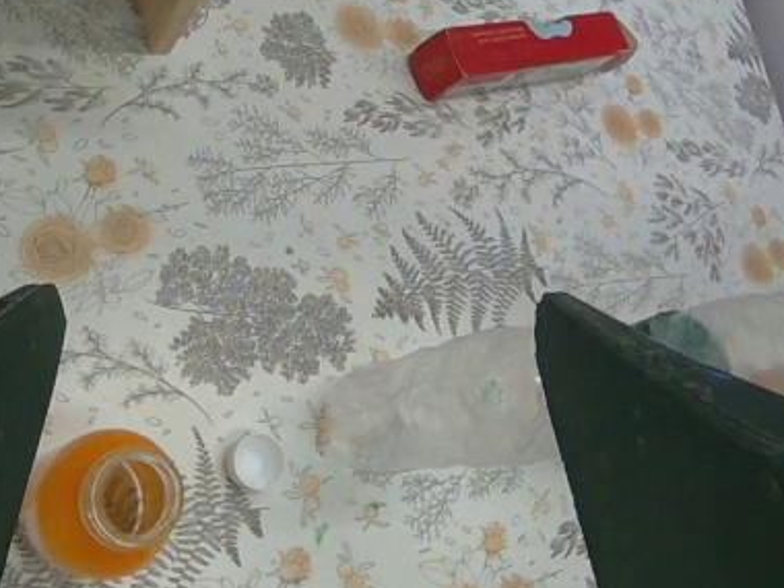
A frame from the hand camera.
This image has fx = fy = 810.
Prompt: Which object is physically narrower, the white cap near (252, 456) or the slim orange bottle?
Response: white cap

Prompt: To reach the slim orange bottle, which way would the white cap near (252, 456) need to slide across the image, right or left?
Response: left

